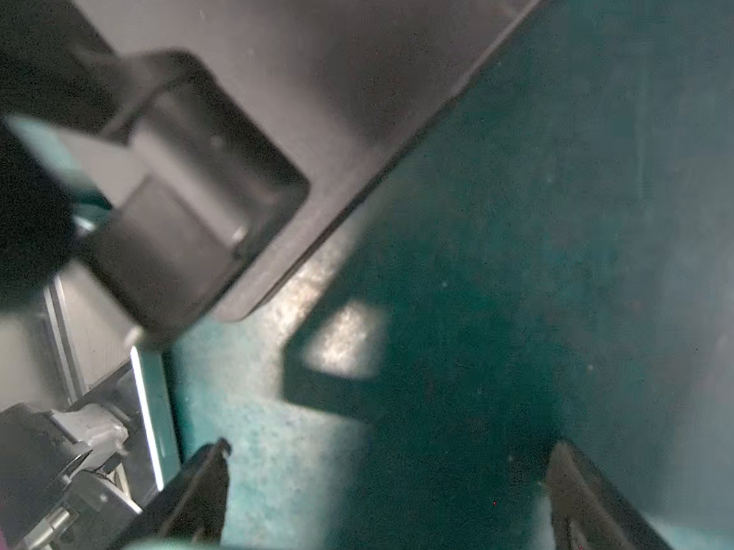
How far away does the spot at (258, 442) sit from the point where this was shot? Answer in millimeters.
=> It's about 125 mm away.
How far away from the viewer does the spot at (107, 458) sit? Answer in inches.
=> I'd say 5.3 in.
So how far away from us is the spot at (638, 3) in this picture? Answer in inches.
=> Close to 2.6 in.
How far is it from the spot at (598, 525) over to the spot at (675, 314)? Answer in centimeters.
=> It comes to 3.9 cm.
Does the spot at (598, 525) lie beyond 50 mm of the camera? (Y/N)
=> Y.
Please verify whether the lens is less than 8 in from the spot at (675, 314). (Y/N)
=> Y.
